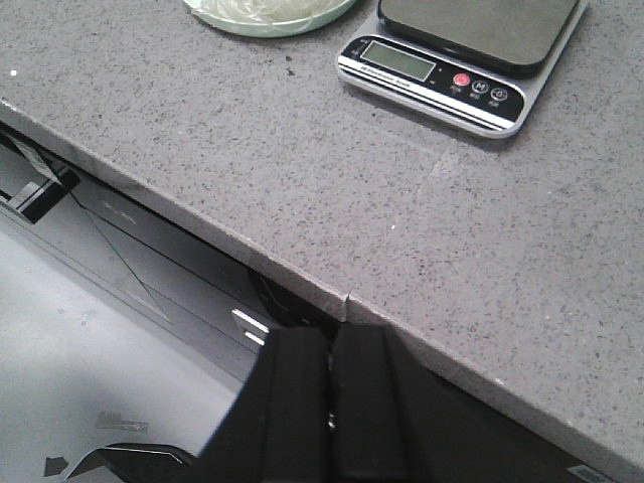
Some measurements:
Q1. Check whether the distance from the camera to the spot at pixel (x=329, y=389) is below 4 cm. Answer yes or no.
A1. No

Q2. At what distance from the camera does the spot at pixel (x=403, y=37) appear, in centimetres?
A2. It's about 38.9 cm away.

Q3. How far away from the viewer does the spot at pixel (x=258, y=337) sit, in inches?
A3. It's about 23.9 in away.

